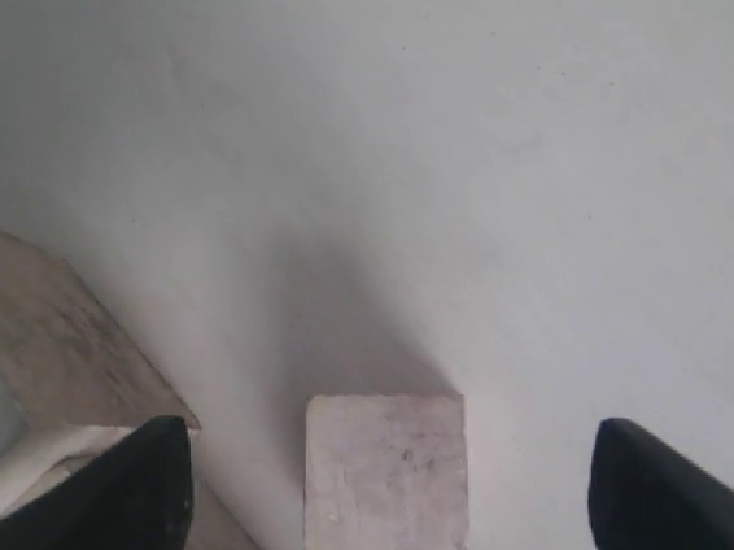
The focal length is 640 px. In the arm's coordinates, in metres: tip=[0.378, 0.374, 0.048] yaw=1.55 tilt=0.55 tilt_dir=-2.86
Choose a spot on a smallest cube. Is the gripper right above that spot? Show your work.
Smallest cube: at (385, 490)
Spot straight below the gripper: (406, 444)
Error right in the image ≈ -0.005 m
Error up in the image ≈ -0.010 m
Image right, in the arm's axes = (cos(yaw), sin(yaw)) = (cos(1.55), sin(1.55)) = (0.021, 1.000)
Image up, in the arm's axes = (-sin(yaw), cos(yaw)) = (-1.000, 0.021)
Move = error right × image right + error up × image up = -0.005 × (0.021, 1.000) + (-0.010) × (-1.000, 0.021) = (0.010, -0.005) m
Target = tip + move = (0.378, 0.374) + (0.010, -0.005) = (0.388, 0.369) m
Length of the move = √(0.010² + (-0.005)²) = 0.011 m
Lined up (within 0.02 m)? 0.011 < 0.02, so yes
